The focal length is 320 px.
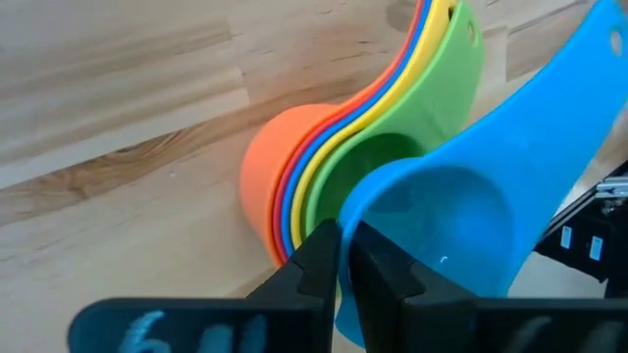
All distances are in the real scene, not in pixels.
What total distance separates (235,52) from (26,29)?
74 mm

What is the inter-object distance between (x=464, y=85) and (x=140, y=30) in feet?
0.450

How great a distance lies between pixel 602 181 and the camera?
1.362ft

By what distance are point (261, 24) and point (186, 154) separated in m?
0.071

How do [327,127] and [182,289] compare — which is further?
[182,289]

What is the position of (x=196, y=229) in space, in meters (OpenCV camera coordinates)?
(-0.060, 0.026, 0.161)

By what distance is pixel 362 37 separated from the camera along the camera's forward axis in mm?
179

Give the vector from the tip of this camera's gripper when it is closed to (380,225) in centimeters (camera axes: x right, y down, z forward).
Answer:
(1.4, -0.2, 1.1)

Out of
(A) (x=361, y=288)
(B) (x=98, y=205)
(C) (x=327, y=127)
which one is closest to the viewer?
(A) (x=361, y=288)

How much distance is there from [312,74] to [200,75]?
57mm

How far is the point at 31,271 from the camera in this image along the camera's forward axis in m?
0.130

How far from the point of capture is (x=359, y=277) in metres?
0.087

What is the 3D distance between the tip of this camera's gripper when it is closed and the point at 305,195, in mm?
19

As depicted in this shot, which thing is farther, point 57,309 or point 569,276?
point 569,276

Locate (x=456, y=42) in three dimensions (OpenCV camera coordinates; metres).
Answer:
(0.058, -0.057, 0.131)

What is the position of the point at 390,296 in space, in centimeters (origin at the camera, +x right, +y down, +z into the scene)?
(1.5, 2.4, 6.4)

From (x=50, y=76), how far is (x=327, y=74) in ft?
0.397

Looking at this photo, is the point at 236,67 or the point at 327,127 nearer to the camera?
the point at 327,127

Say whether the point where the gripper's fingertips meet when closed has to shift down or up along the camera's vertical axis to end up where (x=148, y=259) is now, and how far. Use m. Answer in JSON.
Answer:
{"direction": "down", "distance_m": 0.020}

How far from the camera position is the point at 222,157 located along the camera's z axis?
157mm

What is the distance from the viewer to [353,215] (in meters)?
0.098

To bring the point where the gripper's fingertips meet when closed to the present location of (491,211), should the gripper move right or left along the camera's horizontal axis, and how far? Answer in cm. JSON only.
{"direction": "right", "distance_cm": 5.6}

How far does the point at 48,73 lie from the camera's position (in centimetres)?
11.7

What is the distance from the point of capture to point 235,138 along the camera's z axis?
15.8cm

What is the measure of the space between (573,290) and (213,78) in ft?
2.338

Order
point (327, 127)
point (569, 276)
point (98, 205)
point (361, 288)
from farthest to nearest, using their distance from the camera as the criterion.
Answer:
point (569, 276), point (98, 205), point (327, 127), point (361, 288)

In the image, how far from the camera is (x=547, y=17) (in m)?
0.262
